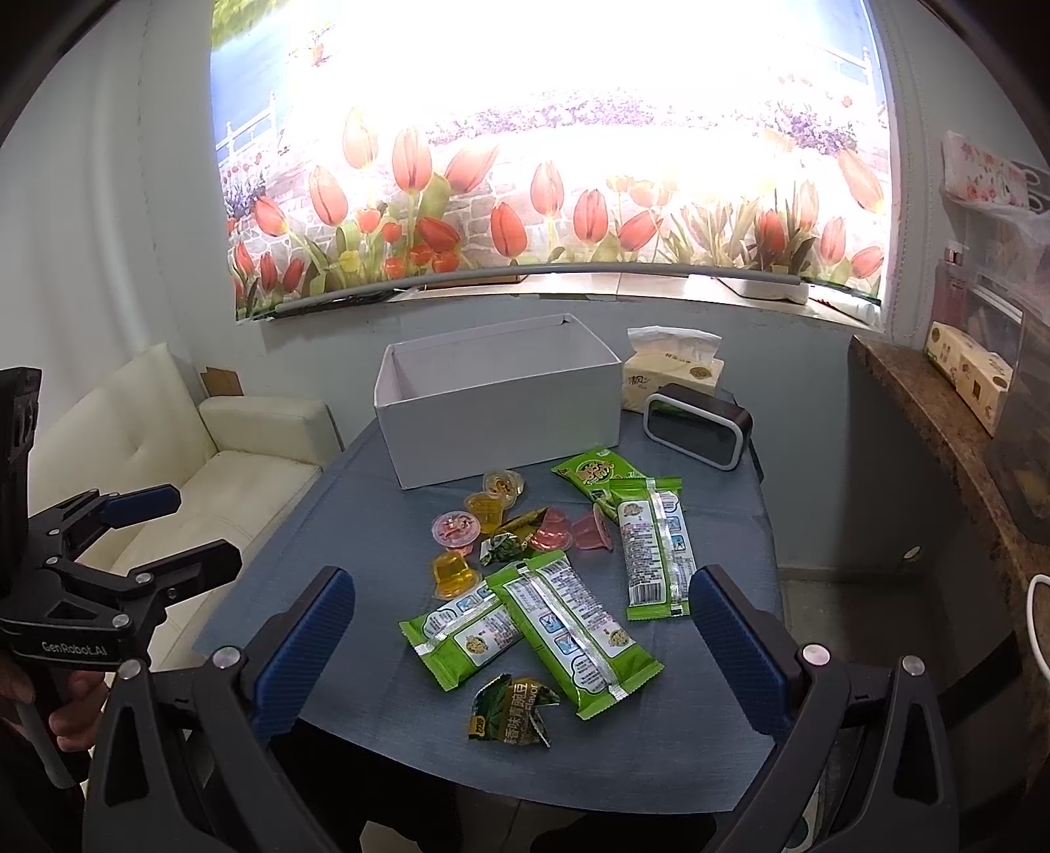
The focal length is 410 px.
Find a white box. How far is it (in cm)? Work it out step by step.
Position in the image: (523, 392)
Edge pixels: (378, 420), (620, 372)
Apparent span = √((620 − 378)² + (420 − 372)²) = 247 px
True span ≈ 28.1 cm
Depth = focal length × true span ÷ apparent span = 410 × 28.1 ÷ 247 = 46.6 cm
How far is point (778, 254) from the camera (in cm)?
54.2
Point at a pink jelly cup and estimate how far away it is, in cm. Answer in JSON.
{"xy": [588, 531], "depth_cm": 37.4}
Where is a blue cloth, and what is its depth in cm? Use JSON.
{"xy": [676, 747], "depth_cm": 21.8}
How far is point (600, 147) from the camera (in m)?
0.501
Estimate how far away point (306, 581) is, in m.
0.379
